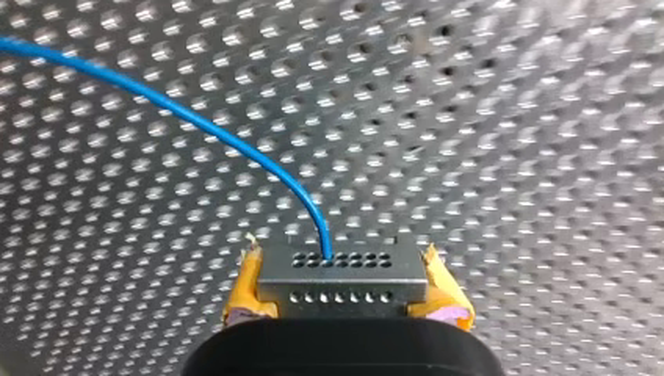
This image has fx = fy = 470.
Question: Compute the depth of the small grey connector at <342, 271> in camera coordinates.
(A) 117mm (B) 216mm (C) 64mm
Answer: A

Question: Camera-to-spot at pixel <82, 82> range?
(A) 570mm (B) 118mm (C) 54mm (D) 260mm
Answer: D

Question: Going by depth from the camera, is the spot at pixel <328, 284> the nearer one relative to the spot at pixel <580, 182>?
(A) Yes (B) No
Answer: A

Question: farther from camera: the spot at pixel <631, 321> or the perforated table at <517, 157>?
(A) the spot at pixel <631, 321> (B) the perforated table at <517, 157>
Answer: A

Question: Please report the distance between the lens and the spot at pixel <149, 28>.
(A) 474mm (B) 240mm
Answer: B

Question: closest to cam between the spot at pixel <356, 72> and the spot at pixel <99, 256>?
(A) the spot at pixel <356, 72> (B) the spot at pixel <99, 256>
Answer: A

